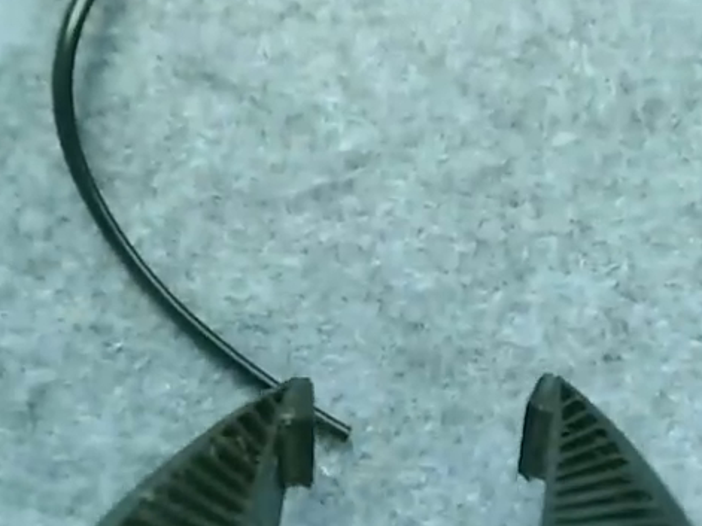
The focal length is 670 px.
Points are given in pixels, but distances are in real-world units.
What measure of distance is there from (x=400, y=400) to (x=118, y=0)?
0.103 m

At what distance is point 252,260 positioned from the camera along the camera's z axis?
0.141m

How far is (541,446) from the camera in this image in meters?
0.112

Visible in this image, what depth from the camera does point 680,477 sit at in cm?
14.0

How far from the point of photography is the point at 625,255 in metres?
0.145

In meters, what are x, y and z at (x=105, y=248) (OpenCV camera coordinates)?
(-0.050, -0.003, 0.139)

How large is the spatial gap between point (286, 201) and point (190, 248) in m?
0.022

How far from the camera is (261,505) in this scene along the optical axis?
0.098 metres

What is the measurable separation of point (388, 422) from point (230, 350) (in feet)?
0.117

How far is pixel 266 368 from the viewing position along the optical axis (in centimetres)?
13.8

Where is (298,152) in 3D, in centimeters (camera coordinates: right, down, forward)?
(-1.1, -2.3, 14.3)

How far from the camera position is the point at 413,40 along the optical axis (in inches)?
5.81

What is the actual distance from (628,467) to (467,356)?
0.047m

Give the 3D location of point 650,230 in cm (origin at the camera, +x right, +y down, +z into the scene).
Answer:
(6.5, -0.7, 14.6)

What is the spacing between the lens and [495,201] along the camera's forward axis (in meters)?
0.145

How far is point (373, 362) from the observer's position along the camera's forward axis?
0.140 m

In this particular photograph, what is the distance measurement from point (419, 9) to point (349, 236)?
5.3 cm

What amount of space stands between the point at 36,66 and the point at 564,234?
0.117 m
